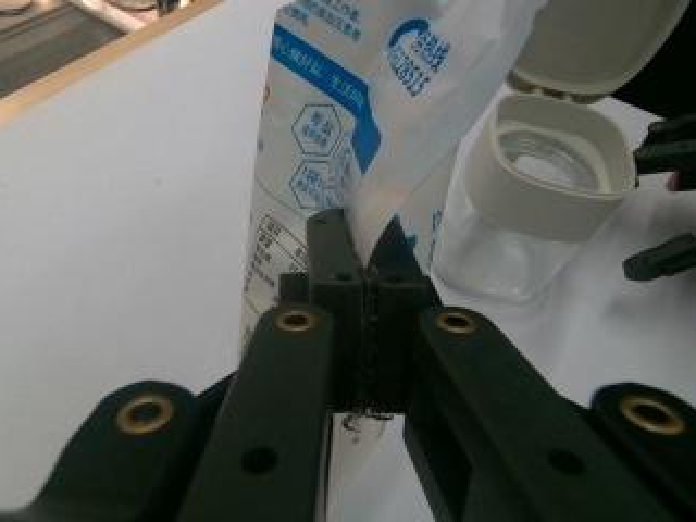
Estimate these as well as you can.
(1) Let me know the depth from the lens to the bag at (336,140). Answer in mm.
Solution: 132 mm.
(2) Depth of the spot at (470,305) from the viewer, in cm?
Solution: That's 31.0 cm.
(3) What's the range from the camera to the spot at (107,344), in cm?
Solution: I'd estimate 25.3 cm.
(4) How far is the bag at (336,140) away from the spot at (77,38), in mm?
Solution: Somewhere around 1738 mm.
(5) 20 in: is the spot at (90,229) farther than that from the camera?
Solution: no
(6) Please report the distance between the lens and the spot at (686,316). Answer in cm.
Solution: The spot at (686,316) sits about 33.6 cm away.
